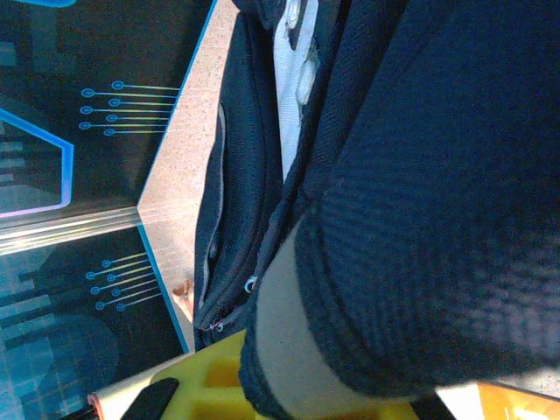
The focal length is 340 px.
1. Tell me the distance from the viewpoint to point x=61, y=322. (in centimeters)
70.9 centimeters
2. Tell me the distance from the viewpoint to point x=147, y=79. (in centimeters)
51.8 centimeters
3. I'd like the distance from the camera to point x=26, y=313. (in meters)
0.687 meters
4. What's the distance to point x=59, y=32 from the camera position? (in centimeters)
40.2 centimeters
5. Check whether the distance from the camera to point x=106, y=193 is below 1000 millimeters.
yes
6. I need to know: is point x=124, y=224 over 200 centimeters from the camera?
no
